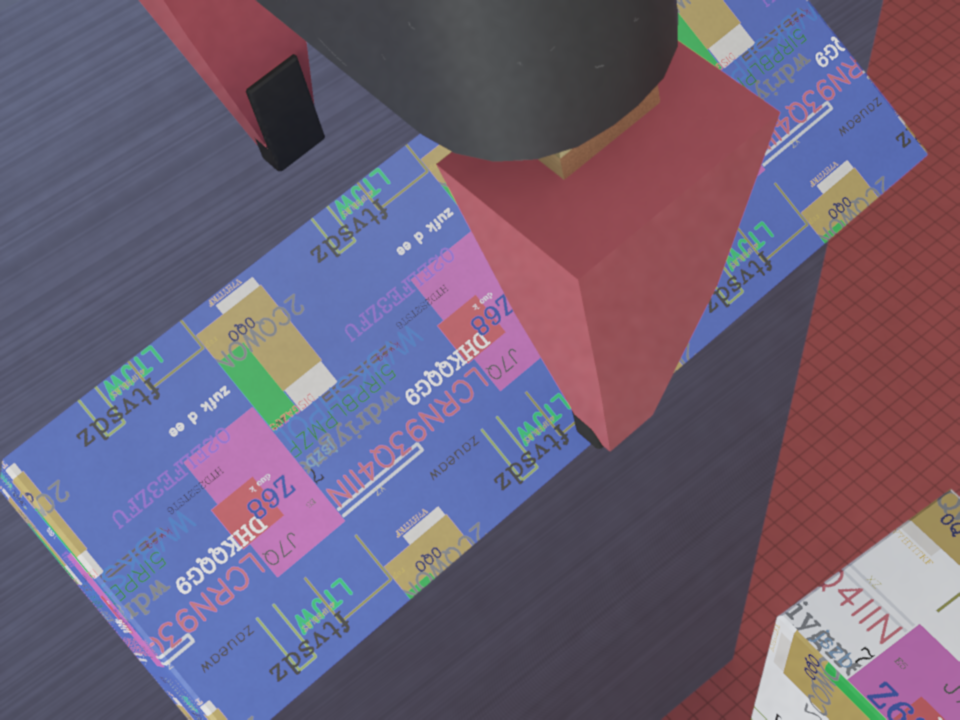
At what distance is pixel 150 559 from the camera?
37.7 cm

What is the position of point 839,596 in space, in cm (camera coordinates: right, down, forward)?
(8.1, 5.3, 45.7)

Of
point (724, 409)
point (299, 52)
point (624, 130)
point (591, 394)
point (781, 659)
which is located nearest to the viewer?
point (624, 130)

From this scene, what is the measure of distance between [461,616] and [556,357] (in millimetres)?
857

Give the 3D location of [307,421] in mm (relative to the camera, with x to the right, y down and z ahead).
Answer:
(-33, 12, 387)

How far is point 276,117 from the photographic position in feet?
1.40

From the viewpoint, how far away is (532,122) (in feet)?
0.94

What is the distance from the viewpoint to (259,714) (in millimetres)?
378

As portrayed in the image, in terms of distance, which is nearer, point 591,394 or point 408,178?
point 591,394

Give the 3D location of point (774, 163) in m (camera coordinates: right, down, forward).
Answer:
(0.060, -0.040, 0.417)

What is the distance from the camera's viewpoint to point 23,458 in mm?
374

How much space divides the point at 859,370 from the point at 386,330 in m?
1.47

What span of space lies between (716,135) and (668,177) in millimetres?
10

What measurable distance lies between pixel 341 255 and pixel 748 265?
84 millimetres

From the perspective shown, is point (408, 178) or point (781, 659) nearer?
point (408, 178)

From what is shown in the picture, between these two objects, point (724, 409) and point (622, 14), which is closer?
point (622, 14)

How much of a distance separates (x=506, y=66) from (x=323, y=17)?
37 millimetres

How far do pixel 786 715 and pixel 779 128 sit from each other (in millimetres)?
144

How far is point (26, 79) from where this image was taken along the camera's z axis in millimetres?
660

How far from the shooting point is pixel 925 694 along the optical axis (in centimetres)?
44.3

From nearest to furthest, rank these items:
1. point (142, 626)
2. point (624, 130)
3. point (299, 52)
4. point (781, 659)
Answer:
point (624, 130)
point (142, 626)
point (299, 52)
point (781, 659)

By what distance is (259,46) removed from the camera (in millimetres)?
414

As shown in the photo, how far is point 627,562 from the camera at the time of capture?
1.33m
